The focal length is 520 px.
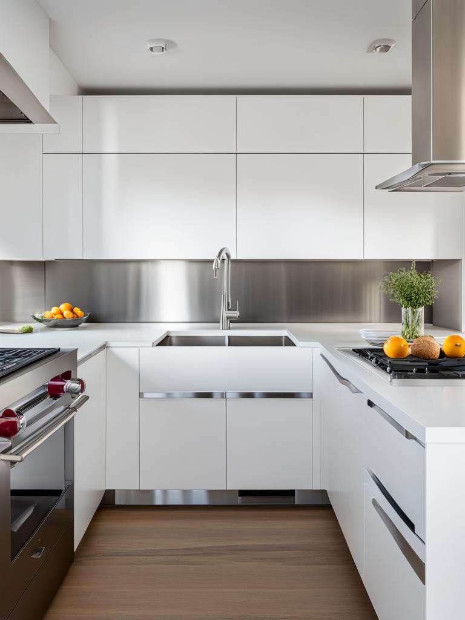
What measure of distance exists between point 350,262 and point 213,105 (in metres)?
1.35

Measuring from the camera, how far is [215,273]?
3.07 m

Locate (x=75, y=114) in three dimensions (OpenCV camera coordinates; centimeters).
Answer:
(-93, -117, 312)

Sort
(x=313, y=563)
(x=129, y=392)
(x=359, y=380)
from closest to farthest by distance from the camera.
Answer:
1. (x=359, y=380)
2. (x=313, y=563)
3. (x=129, y=392)

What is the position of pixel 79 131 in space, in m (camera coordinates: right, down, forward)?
(-0.92, -1.07, 3.13)

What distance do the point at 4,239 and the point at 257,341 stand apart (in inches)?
64.9

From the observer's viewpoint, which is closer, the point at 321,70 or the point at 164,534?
the point at 164,534

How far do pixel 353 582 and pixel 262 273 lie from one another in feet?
6.65

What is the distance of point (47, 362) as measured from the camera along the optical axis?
1.68 meters

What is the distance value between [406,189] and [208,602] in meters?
1.95

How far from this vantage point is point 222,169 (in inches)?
124

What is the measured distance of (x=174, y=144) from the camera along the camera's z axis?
3139 mm

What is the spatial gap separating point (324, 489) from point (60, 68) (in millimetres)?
2726

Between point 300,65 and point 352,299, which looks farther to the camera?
point 352,299

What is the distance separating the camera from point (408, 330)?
242 centimetres

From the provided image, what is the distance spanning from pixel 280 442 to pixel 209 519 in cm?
52

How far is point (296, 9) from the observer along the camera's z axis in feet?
7.81

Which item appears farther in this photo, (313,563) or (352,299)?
(352,299)

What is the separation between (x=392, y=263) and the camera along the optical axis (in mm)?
3531

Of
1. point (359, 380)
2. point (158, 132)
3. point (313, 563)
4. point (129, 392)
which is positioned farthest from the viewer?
point (158, 132)

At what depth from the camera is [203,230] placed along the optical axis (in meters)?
3.19

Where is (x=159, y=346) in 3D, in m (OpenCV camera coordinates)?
(-0.37, 0.19, 2.69)

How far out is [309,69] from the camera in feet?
9.99
